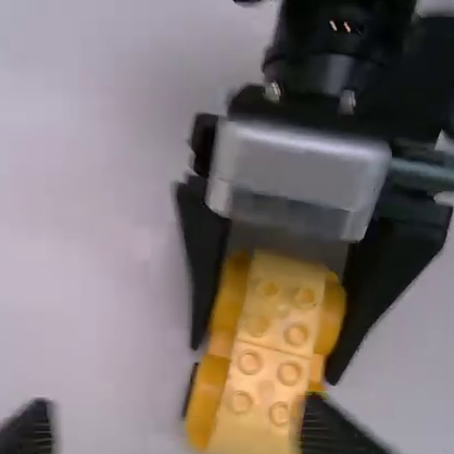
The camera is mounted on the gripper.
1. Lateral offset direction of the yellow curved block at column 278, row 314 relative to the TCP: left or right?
right
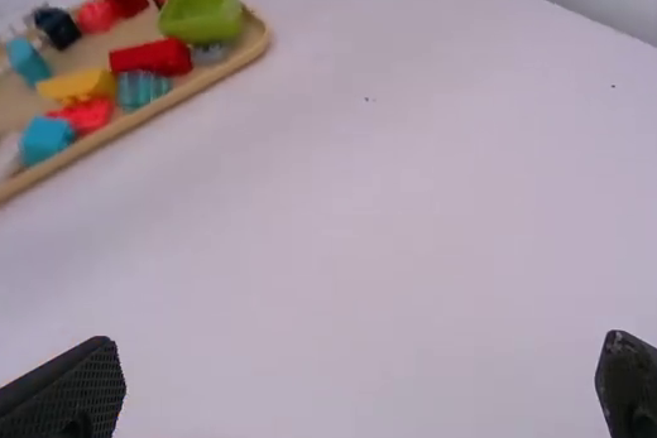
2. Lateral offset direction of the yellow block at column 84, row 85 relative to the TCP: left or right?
left
